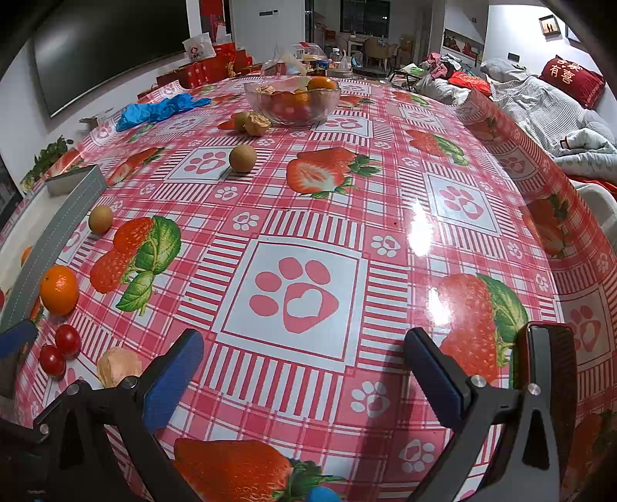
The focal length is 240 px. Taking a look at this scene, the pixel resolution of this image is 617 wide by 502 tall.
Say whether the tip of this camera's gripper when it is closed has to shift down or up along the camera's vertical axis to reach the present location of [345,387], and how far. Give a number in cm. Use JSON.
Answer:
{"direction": "down", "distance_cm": 2.1}

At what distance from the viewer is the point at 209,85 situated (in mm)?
470

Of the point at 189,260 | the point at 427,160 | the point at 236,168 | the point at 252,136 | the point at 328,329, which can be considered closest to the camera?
the point at 328,329

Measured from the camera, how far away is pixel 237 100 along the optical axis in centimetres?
35.4

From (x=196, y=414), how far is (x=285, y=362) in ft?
0.175

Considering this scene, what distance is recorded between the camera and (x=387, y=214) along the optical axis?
0.542 ft

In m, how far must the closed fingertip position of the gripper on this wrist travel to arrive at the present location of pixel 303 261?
0.040

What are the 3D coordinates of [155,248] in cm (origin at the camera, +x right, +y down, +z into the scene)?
(-10.7, -1.1, 15.0)

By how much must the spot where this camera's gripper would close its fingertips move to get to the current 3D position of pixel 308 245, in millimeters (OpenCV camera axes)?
(3, -48, 19)

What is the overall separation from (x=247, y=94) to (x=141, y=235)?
0.220 meters

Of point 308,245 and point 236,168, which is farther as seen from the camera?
point 236,168

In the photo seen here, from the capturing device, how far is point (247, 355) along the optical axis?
0.109 meters

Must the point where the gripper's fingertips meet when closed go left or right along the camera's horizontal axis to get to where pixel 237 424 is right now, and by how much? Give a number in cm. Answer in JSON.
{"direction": "left", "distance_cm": 3.1}

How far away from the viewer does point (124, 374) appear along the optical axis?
0.273 ft

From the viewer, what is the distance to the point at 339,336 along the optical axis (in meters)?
0.114

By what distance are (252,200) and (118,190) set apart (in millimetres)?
177

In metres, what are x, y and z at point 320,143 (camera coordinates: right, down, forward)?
(0.020, -0.128, 0.229)

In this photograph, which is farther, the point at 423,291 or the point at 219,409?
the point at 423,291

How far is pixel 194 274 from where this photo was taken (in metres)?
0.137

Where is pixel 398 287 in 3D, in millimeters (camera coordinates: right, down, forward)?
(56, 13, 130)

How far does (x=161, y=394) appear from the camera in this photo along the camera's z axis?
0.065 meters

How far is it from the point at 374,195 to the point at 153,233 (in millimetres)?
178

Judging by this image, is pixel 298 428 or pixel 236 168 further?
pixel 236 168

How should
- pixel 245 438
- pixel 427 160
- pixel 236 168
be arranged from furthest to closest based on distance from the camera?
pixel 427 160, pixel 236 168, pixel 245 438

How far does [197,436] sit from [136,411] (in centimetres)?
4.9

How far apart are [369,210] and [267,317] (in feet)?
0.349

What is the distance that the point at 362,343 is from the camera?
112mm
